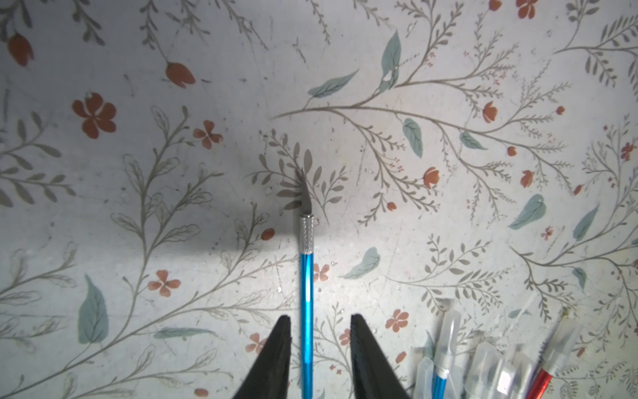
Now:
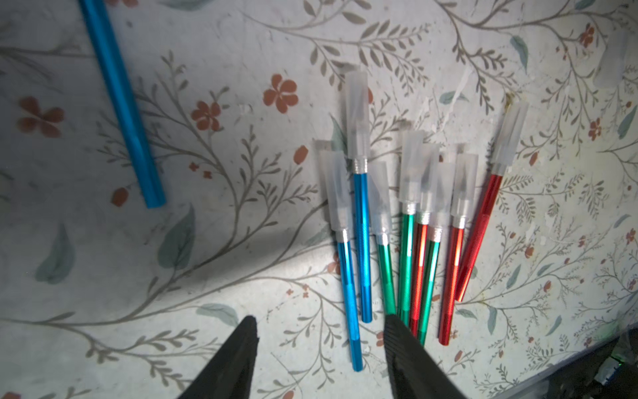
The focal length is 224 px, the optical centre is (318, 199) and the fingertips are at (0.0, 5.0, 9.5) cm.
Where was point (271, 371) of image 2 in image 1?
out of view
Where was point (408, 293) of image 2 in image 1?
out of view
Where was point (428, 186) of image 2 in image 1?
[491, 383]
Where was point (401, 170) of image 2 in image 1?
[471, 367]
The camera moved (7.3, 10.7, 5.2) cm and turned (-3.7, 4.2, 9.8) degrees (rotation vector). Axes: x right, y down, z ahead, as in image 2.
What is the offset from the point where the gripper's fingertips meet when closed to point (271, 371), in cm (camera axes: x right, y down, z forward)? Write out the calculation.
Match in image 1: out of view, so can't triangulate
Depth by eye ~ 13.9 cm
Right of the camera ~ -2.9 cm
Down from the camera ~ 10.1 cm
From the fingertips = (right, down, depth) - fingertips = (-2.9, 10.1, 13.9) - (0.0, 5.0, 9.5) = (-2.9, 5.1, 4.4) cm
Between the fingers? no
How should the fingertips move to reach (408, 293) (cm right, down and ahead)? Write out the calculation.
Match in image 1: out of view, so can't triangulate
Depth by eye ~ 15.3 cm
Right of the camera ~ 6.2 cm
Down from the camera ~ 6.1 cm
From the fingertips = (right, down, depth) - fingertips = (6.2, 6.1, 15.3) - (0.0, 5.0, 9.5) = (6.2, 1.1, 5.8) cm
Between the fingers? no
